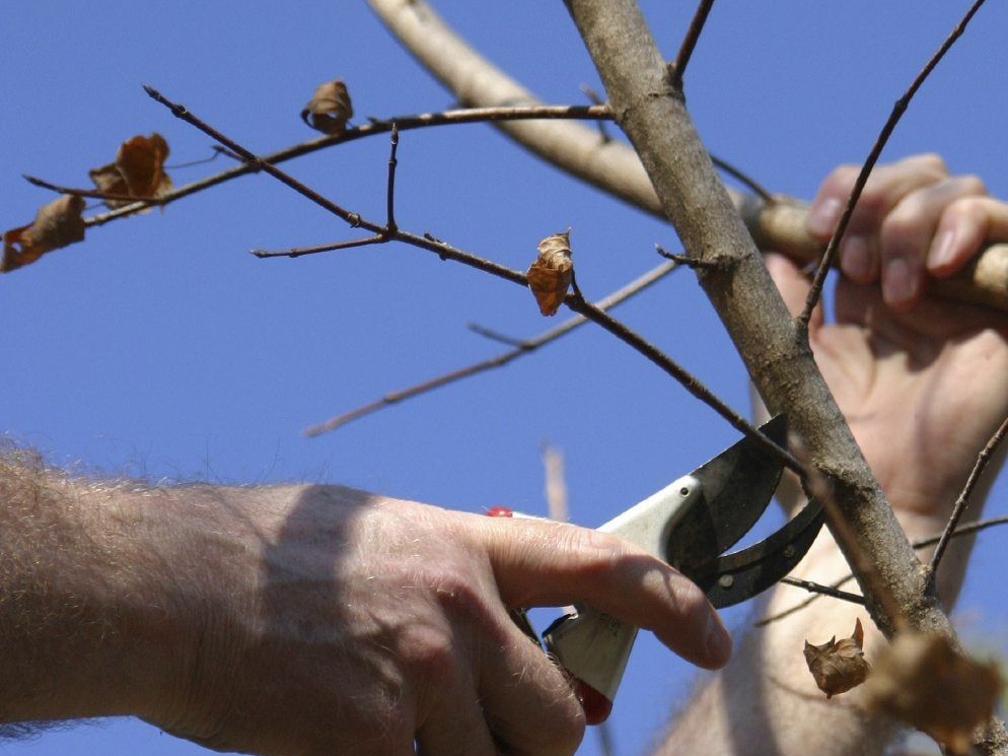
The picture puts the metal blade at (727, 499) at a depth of 0.732 m.
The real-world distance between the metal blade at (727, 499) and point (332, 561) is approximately 0.120 m.
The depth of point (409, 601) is 0.693 m.
